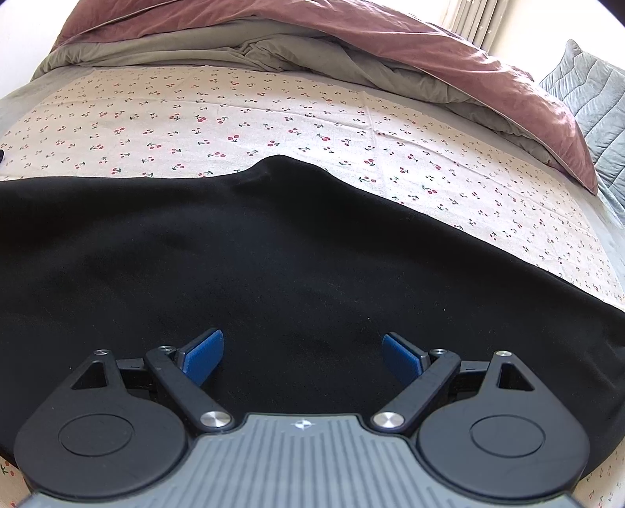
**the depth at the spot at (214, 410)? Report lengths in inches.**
Around 2.4 in

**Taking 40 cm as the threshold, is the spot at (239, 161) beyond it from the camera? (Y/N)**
N

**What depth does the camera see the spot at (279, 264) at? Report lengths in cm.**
Around 18.6 cm

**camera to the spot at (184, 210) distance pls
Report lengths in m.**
Around 0.195 m

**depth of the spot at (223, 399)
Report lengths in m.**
Around 0.127 m

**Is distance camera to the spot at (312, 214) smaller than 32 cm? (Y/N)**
Y

